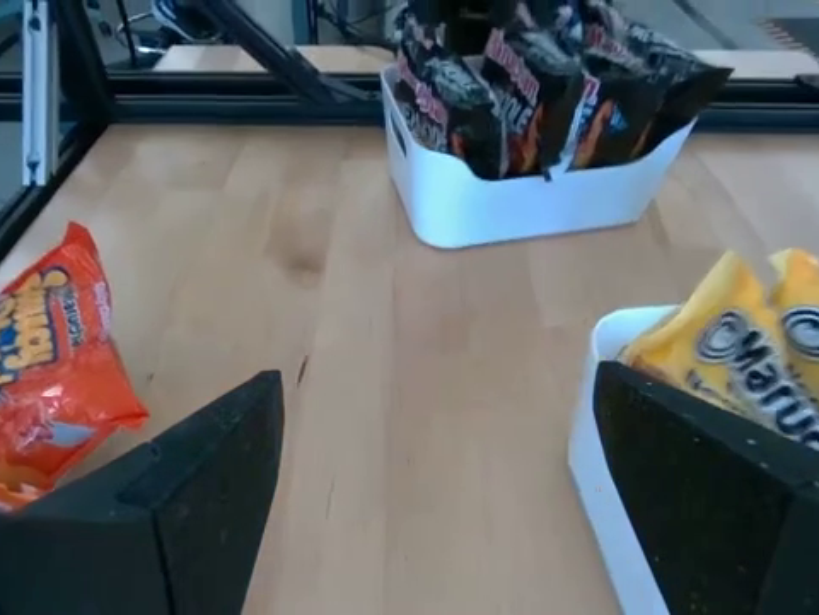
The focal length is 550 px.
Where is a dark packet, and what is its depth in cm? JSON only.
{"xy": [446, 101], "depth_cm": 33.5}
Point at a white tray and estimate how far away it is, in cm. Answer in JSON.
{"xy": [470, 210], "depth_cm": 36.4}
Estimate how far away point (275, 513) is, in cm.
26.1
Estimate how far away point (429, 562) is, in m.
0.24
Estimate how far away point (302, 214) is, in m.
0.43
